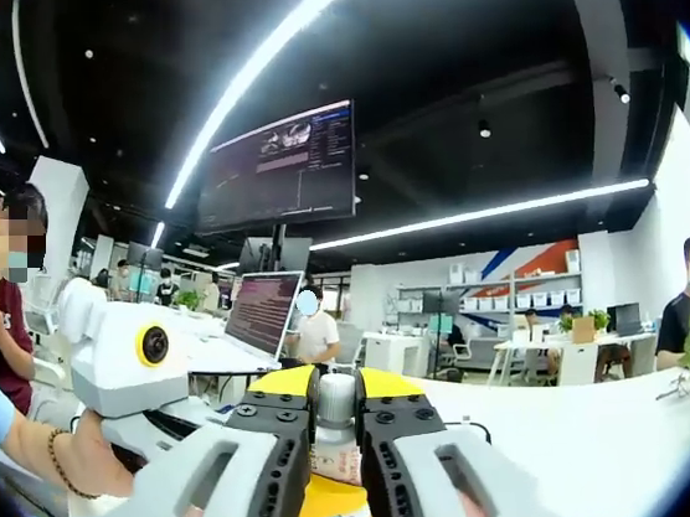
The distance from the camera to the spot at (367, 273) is 242 inches.
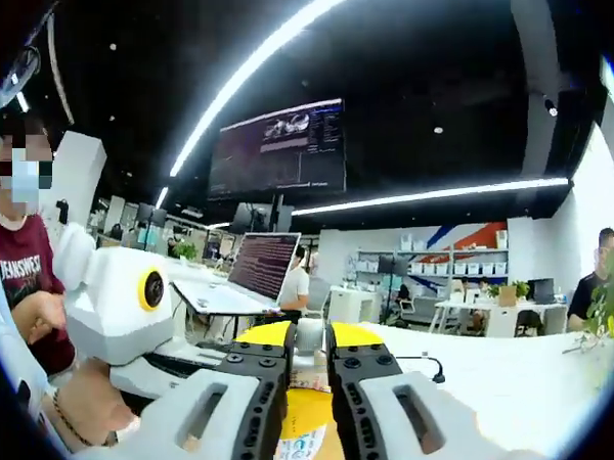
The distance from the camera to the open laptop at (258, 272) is 28 inches.
